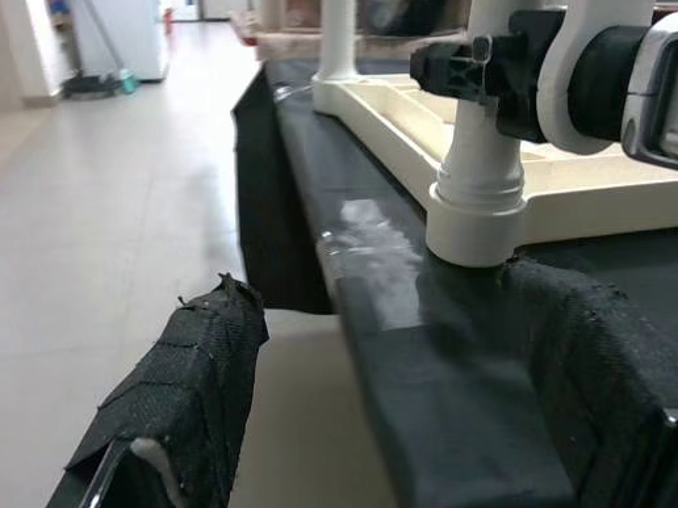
Q1. Does the surface at column 620, row 114 lie farther from the camera than the surface at column 250, row 296? Write 1 for yes and 0 for no.
A1. 1

Q2. What's the spatial distance between the surface at column 312, row 171 and the surface at column 184, row 402? No need to be exact.
A2. 37 cm

Q3. Where along the depth axis is the surface at column 184, row 402, counting from the camera? No need to be exact.
A3. 7 cm

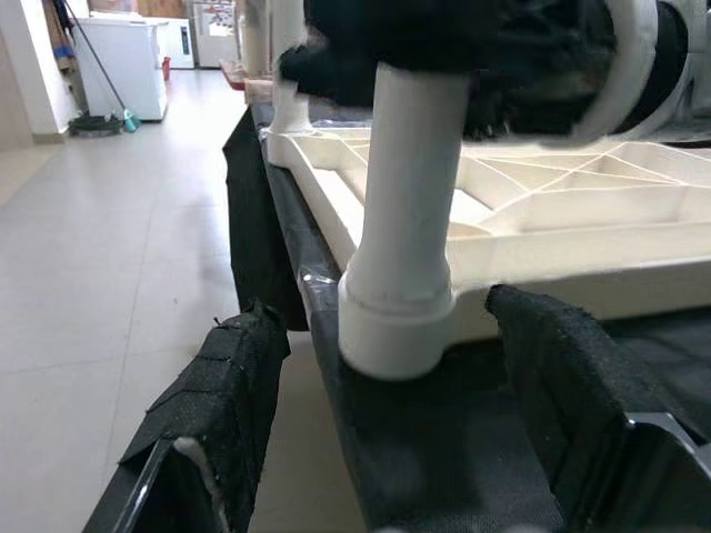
Q4. Does the surface at column 598, row 350 lie farther from the camera than the surface at column 413, row 495? Write 1 for yes and 0 for no.
A4. 0

Q5. What's the spatial distance between the surface at column 601, row 410 and the surface at column 481, row 414? No need to be exact.
A5. 12 cm

Q6. Where along the depth axis is the surface at column 601, row 410, counting from the camera? No need to be exact.
A6. 6 cm

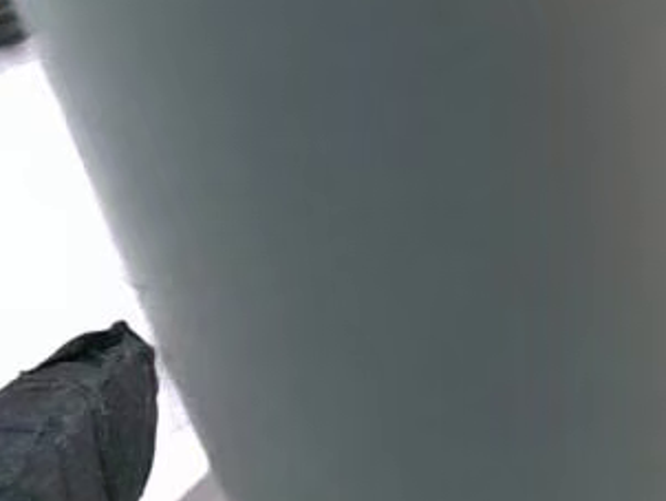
Q7. Does the surface at column 58, row 438 lie farther from the camera than the surface at column 609, row 162? Write 1 for yes and 0 for no.
A7. 1

Q8. What's the spatial distance between the surface at column 131, row 402 and the surface at column 309, row 54? No need to be exact.
A8. 6 cm

Q9. Where along the depth axis is the surface at column 131, row 402, counting from the camera? No need to be exact.
A9. 9 cm

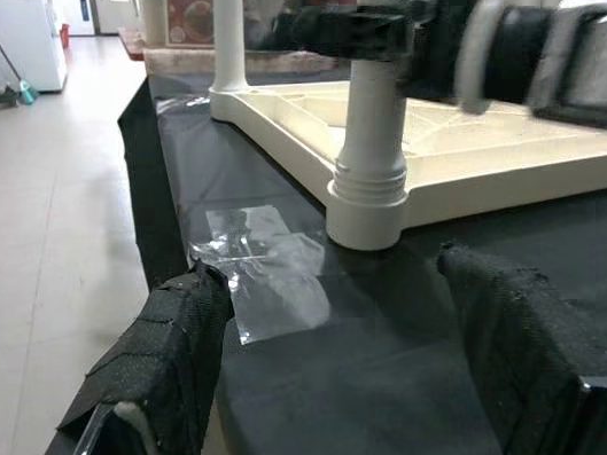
Q10. Does the surface at column 394, row 377 lie farther from the camera than the surface at column 226, row 296? Write 1 for yes and 0 for no.
A10. 1

Q11. What's the spatial distance between the surface at column 226, row 296 and the surface at column 204, row 161? No need to be exact.
A11. 34 cm

Q12. Where along the depth axis is the surface at column 502, row 101, counting from the camera? No need to be exact.
A12. 22 cm

